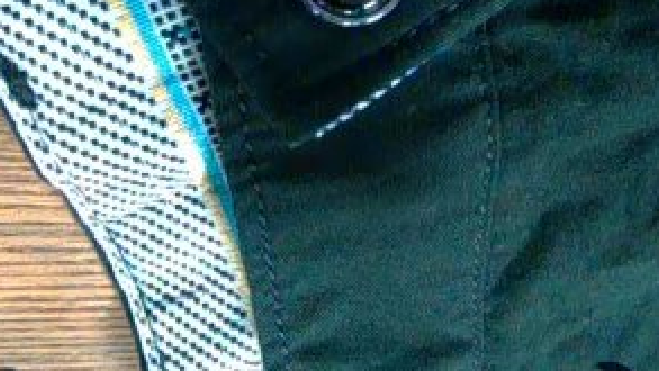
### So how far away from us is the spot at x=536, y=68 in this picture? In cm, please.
12.4 centimetres

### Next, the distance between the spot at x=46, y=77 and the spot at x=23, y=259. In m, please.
0.030 metres

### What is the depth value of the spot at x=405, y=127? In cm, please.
11.9 centimetres

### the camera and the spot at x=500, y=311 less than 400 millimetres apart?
yes

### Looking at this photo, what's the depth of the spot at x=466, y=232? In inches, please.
5.2 inches

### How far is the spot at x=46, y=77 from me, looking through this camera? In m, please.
0.094 metres

